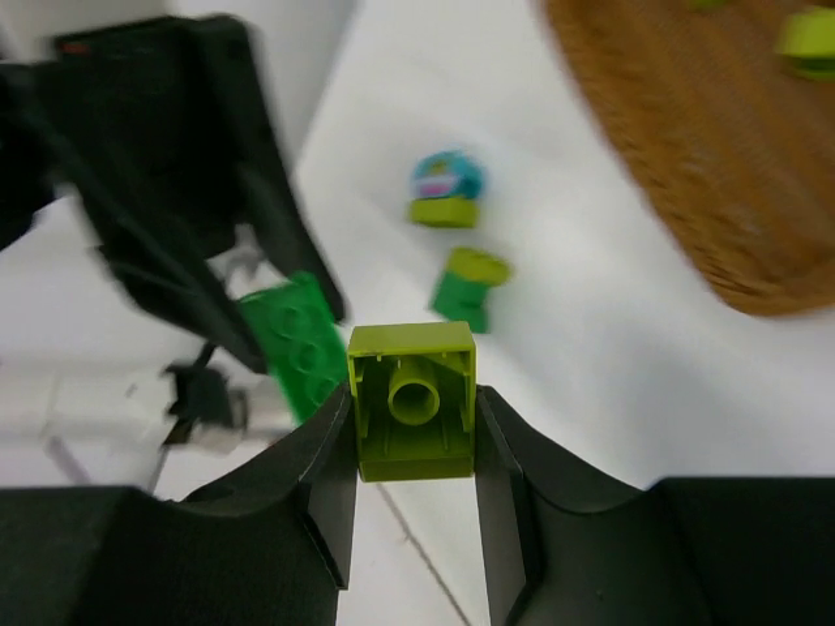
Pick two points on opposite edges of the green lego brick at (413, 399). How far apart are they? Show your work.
True span ~ 4.2 cm
Endpoints: (410, 325), (417, 479)
Span in the image = sqrt((417 - 410)**2 + (479 - 325)**2) = 154 px
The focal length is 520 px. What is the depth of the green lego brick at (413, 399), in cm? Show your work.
Depth = focal length * true span / span in the image = 520 * 4.2 / 154 = 14.2 cm
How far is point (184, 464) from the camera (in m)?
0.849
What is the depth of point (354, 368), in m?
0.130
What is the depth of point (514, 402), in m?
0.403
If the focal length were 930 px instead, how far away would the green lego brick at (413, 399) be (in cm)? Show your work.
Depth = focal length * true span / span in the image = 930 * 4.2 / 154 = 25.4 cm
